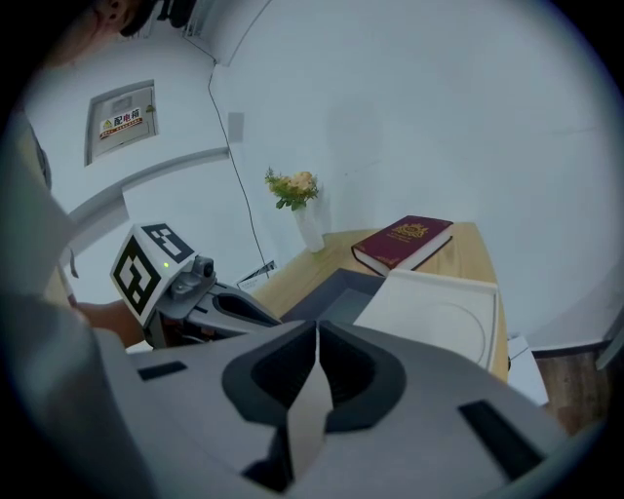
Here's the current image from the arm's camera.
Input: What's the camera depth reading for point [304, 187]? (in mm) Leave out the unit.
Output: 464
Input: Point [242, 260] — depth? (in mm) Leave out the unit.
Output: 871
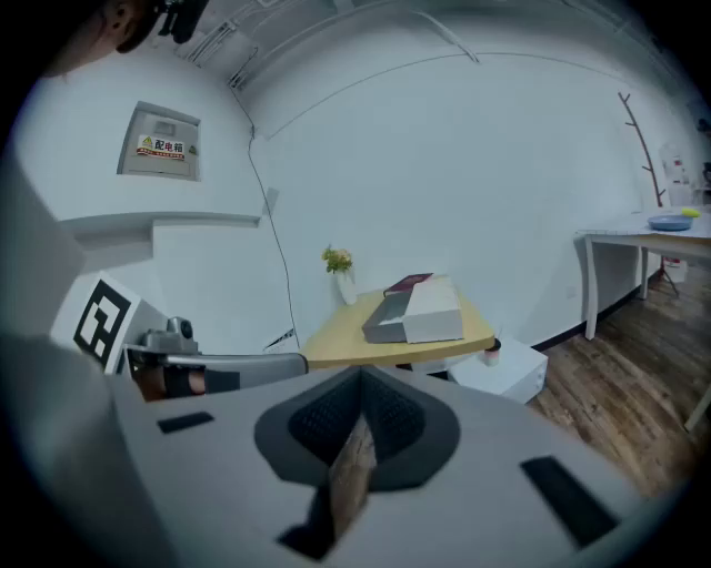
Input: What's the camera depth reading for point [308, 279]? (in mm) Leave out the unit.
Output: 1115
Input: Point [356, 412] — depth? (in mm) Leave out the unit.
Output: 94
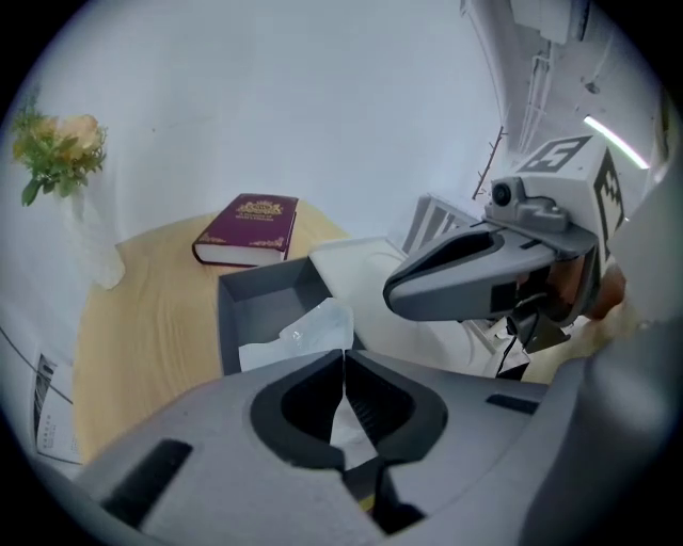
Input: What's the camera depth reading for point [236, 234]? (in mm) Leave out the unit.
Output: 236
Input: Point [276, 292] — depth? (in mm) Leave out the unit.
Output: 223
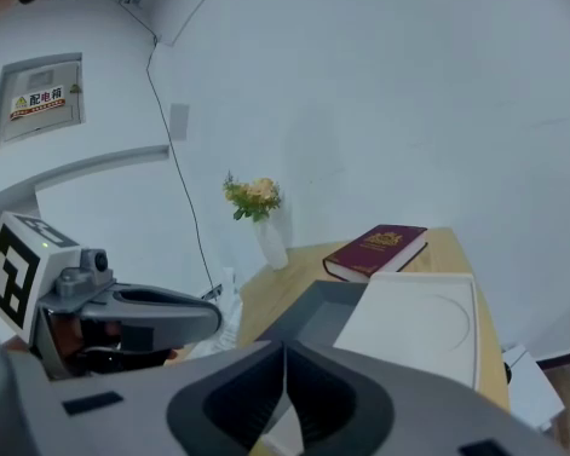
Input: What's the camera depth reading for point [162, 107]? (in mm) Leave out the unit.
Output: 820
Input: Point [245, 148] — depth? (in mm) Leave out the unit.
Output: 718
